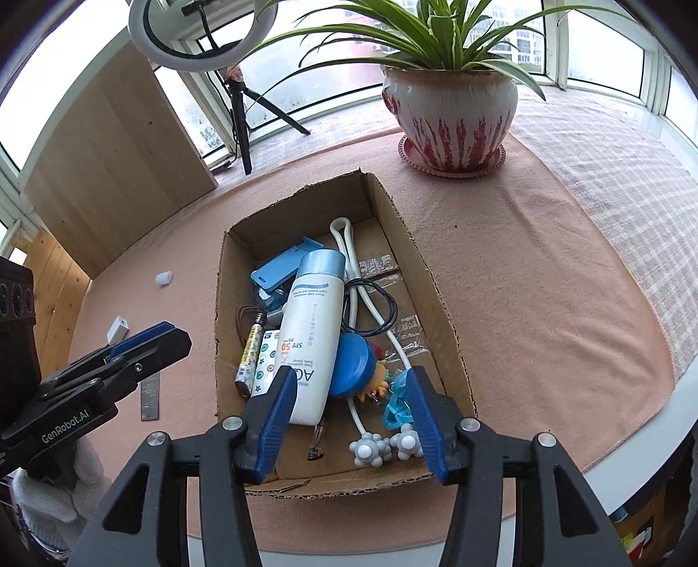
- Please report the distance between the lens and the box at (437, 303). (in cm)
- 16.8 centimetres
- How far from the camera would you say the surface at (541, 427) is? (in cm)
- 15.7 centimetres
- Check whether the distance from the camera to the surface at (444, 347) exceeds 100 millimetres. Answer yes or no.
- Yes
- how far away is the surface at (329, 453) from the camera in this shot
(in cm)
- 19.2 centimetres
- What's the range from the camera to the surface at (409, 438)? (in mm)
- 141 millimetres
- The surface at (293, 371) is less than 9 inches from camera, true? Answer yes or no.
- Yes
